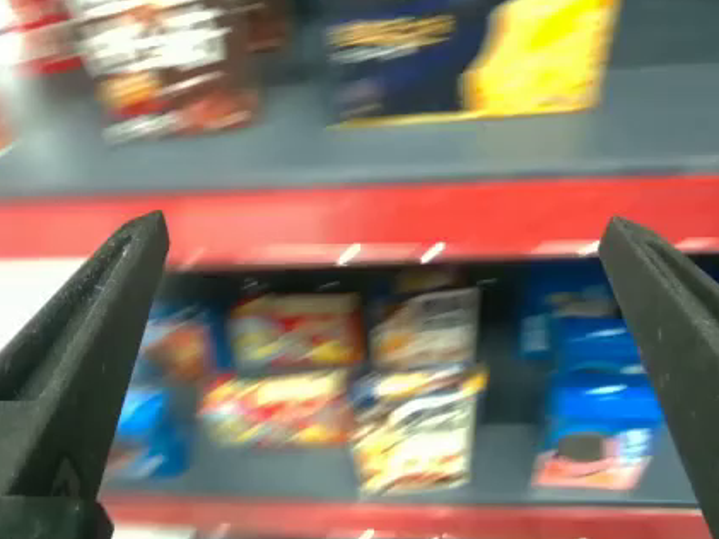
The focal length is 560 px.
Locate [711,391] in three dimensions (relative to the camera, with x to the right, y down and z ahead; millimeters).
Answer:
(56, 19, 92)

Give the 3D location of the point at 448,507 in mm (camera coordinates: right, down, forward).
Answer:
(91, 244, 583)

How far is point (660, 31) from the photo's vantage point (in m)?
0.451

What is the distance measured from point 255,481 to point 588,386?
13.98 inches

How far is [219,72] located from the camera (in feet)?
1.138

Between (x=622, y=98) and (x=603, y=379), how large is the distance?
29.1 cm

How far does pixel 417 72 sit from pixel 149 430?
44.1 centimetres

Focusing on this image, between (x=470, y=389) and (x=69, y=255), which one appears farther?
(x=470, y=389)

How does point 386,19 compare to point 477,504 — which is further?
point 477,504

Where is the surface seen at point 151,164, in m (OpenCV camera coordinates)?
(-0.132, -0.066, 0.352)

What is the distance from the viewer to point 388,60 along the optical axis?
1.111 ft

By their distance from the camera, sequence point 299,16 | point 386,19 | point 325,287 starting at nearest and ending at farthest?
point 386,19 < point 299,16 < point 325,287

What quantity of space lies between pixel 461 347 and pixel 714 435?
55.9cm

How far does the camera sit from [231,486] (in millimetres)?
604

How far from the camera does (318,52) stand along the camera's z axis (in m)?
0.461

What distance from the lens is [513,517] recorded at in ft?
1.885

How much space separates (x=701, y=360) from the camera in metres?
0.095

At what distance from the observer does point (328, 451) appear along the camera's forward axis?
2.037 ft

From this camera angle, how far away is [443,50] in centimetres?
33.6

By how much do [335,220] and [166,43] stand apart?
0.148 m

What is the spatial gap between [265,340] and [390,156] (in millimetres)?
400

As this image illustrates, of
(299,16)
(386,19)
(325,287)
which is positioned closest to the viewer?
(386,19)

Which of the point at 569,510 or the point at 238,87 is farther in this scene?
the point at 569,510
